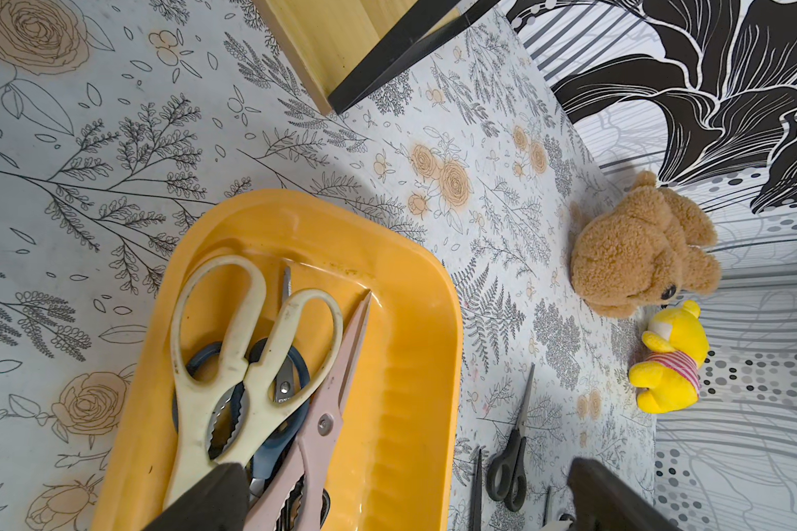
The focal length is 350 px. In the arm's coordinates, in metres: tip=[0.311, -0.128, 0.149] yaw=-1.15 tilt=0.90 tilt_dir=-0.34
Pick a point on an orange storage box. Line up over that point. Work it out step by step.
Orange storage box: pixel (345, 255)
Where the gripper would land: (259, 408)
Gap right in the picture ≈ 0.049 m
Gap up in the picture ≈ 0.080 m
Picture right, in the arm's axes = (cos(yaw), sin(yaw)) = (cos(-1.15), sin(-1.15)) = (0.408, -0.913)
Picture up, in the arm's axes = (-sin(yaw), cos(yaw)) = (0.913, 0.408)
Move = gap right × picture right + gap up × picture up = 0.049 × (0.408, -0.913) + 0.080 × (0.913, 0.408) = (0.093, -0.012) m
Goal = tip + move = (0.311, -0.128) + (0.093, -0.012) = (0.404, -0.140) m
Length of the move = √(0.093² + (-0.012)²) = 0.094 m
Lined up already (within 0.02 m)? 0.094 ≥ 0.02, so no
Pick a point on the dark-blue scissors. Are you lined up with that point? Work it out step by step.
Dark-blue scissors: pixel (507, 477)
Where the gripper would land: (259, 408)
Gap right in the picture ≈ 0.245 m
Gap up in the picture ≈ -0.096 m
Picture right, in the arm's axes = (cos(yaw), sin(yaw)) = (cos(-1.15), sin(-1.15)) = (0.408, -0.913)
Picture up, in the arm's axes = (-sin(yaw), cos(yaw)) = (0.913, 0.408)
Move = gap right × picture right + gap up × picture up = 0.245 × (0.408, -0.913) + (-0.096) × (0.913, 0.408) = (0.012, -0.263) m
Goal = tip + move = (0.311, -0.128) + (0.012, -0.263) = (0.323, -0.391) m
Length of the move = √(0.012² + (-0.263)²) = 0.263 m
Lined up (within 0.02 m)? 0.263 ≥ 0.02, so no
